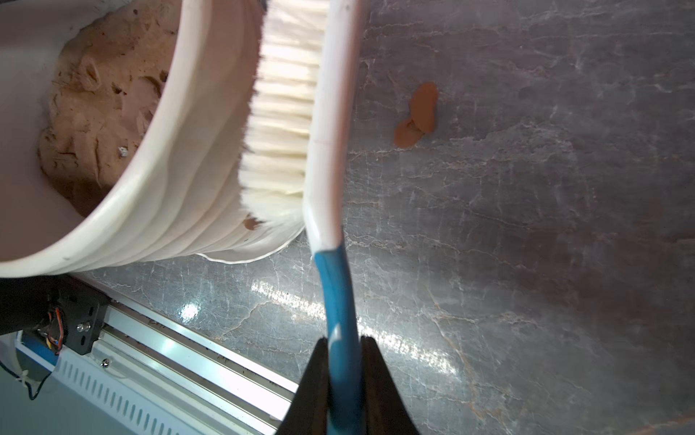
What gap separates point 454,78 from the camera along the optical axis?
0.232m

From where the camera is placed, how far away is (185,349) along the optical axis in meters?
0.277

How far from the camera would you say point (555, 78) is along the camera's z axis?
0.212 meters

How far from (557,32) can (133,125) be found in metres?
0.349

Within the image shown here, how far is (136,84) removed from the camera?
0.540ft

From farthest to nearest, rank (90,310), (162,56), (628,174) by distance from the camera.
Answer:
1. (90,310)
2. (628,174)
3. (162,56)

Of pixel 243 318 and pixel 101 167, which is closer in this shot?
pixel 101 167

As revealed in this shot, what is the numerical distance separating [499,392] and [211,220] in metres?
0.255

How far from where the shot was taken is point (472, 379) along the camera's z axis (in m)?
0.209

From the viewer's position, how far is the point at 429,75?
0.237 m

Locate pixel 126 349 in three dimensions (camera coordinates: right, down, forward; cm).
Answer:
(-26.3, 15.2, 29.5)

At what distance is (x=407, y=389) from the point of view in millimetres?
220

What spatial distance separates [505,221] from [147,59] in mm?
298

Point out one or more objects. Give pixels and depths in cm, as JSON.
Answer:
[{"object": "white brush", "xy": [301, 112], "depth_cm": 7.5}]

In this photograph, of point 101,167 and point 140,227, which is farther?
point 101,167

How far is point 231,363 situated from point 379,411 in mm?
266

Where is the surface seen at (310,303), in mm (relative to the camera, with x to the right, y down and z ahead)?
(-33, 83, 247)

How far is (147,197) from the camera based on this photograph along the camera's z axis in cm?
9.2
